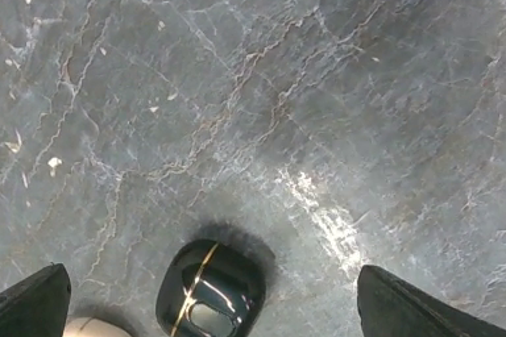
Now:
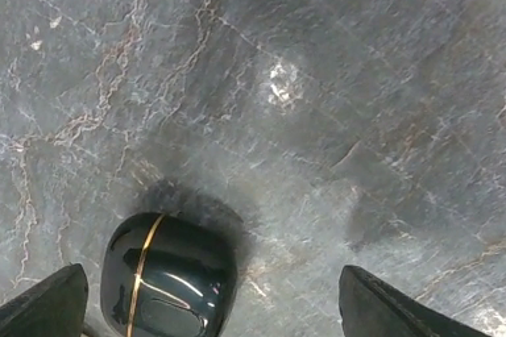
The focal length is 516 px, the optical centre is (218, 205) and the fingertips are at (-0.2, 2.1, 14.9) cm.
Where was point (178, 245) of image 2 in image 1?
[227, 266]
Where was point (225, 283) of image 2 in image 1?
[255, 302]
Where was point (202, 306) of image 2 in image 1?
[235, 316]
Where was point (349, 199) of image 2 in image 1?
[355, 252]
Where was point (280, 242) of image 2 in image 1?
[299, 278]
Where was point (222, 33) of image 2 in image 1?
[286, 124]
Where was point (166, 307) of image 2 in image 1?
[210, 311]
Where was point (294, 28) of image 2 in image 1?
[336, 129]
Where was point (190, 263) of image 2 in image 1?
[233, 281]
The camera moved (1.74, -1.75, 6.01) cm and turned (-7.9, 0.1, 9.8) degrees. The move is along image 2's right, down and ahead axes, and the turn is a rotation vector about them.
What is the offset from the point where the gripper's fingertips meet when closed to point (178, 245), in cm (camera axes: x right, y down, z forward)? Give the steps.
Match in image 1: (227, 266)
Lens distortion: small
With the camera's turn undone = (227, 266) rotated by (7.9, -0.1, -9.8) degrees = (230, 193)
Disparity in x = 230 - 178 = 52 px
Pixels from centre = 230 - 218 = 12 px
Depth = (focal length * move right - pixels from centre * move ahead) / disparity = (516 * 1.74 - 12 * 6.01) / 52 = (897.84 - 72.12) / 52 = 825.72 / 52 = 15.9 cm
Right of the camera = (x - centre x) * depth / focal length = (178 - 218) * 15.9 / 516 = -1.2 cm
Down from the camera = (y - centre y) * depth / focal length = (245 - 205) * 15.9 / 516 = 1.2 cm
Offset = (right, down, depth) - fingertips = (-1.2, 1.2, 15.9) - (-0.2, 2.1, 14.9) = (-1.0, -0.9, 1.0) cm
Between the fingers? maybe
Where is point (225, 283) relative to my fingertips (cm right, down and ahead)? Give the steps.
Match in image 1: (255, 302)
Lens distortion: small
With the camera's turn undone = (255, 302) rotated by (7.9, -0.1, -9.8) degrees = (263, 223)
Disparity in y = 223 - 283 = -60 px
Pixels from centre = 223 - 205 = 18 px
Depth = (focal length * move down - pixels from centre * move ahead) / disparity = (516 * (-1.75) - 18 * 6.01) / (-60) = (-903 - 108.18) / (-60) = -1011.18 / (-60) = 16.9 cm
Right of the camera = (x - centre x) * depth / focal length = (225 - 218) * 16.9 / 516 = 0.2 cm
Down from the camera = (y - centre y) * depth / focal length = (283 - 205) * 16.9 / 516 = 2.6 cm
Offset = (right, down, depth) - fingertips = (0.2, 2.6, 16.9) - (-0.2, 2.1, 14.9) = (0.4, 0.5, 2.0) cm
Between the fingers? maybe
